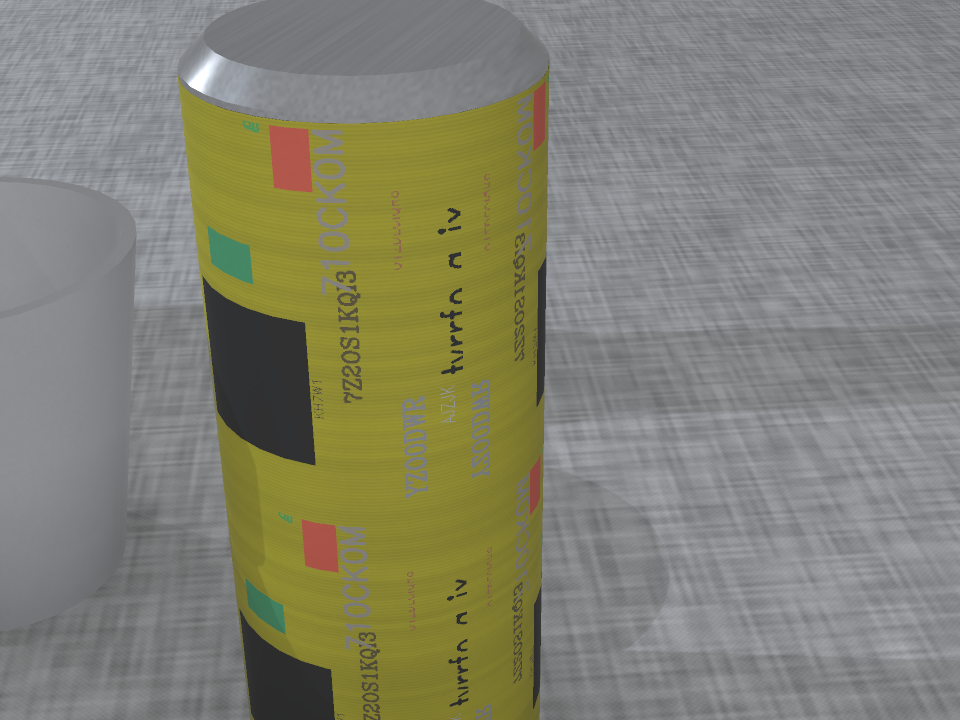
Seen from the camera, of the point at column 349, row 649 and the point at column 850, row 132 the further one is the point at column 850, row 132.
The photo places the point at column 609, row 67 at a depth of 0.63 meters.
In this image, the depth of the point at column 435, row 546 is roughly 0.22 meters.
In this image, the depth of the point at column 227, row 197 is roughly 0.20 meters.
Along the camera's viewing axis, the point at column 356, row 362 is 0.20 meters out.
From the point at column 349, row 649 to the point at column 609, row 67 it is 0.45 meters.
The photo places the point at column 398, row 719 at a depth of 0.23 meters.
The straight-line distance between the point at column 850, row 132 and the point at column 227, row 197 is 0.41 meters.
